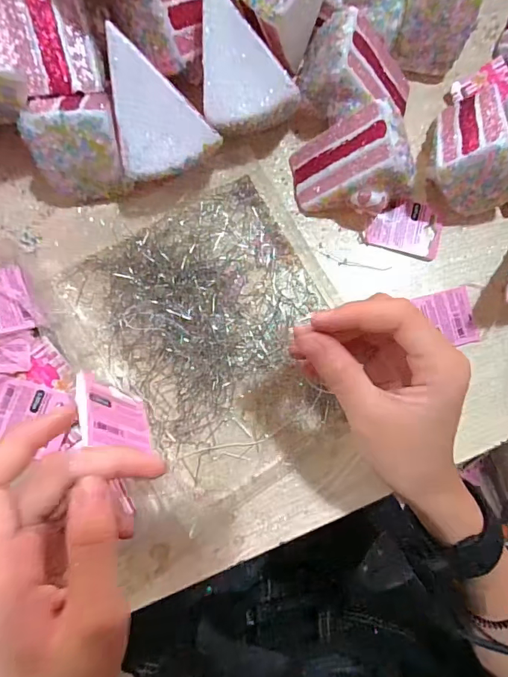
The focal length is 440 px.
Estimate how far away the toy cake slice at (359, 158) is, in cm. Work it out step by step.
Endpoints: (288, 160), (414, 160)
Real size ~ 9.1 cm
Size in pixels = 414 - 288 = 126 px
Depth = focal length * real size / size in pixels = 440 * 9.1 / 126 = 31.8 cm
